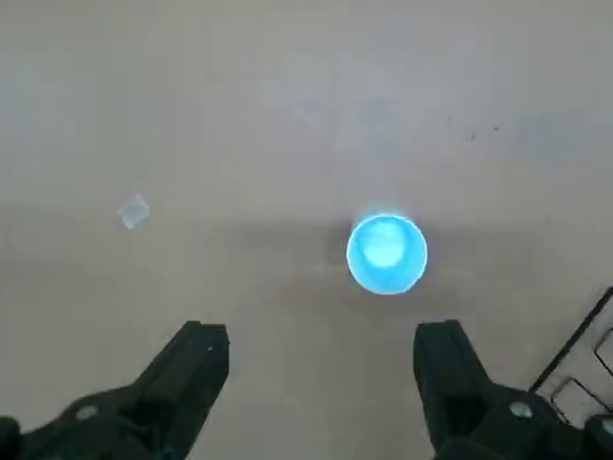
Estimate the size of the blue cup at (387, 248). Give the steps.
True size ~ 10.1 cm
Edges: (387, 212), (387, 294)
Size in pixels = 294 - 212 = 82 px
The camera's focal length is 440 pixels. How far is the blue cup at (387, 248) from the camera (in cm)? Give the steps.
Distance = focal length * true size / size in pixels = 440 * 10.1 / 82 = 54.2 cm
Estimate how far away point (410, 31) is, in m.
0.556
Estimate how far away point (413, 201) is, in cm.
57.6
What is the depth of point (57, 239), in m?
0.591
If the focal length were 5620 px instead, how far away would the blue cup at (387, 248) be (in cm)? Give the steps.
Distance = focal length * true size / size in pixels = 5620 * 10.1 / 82 = 692.2 cm
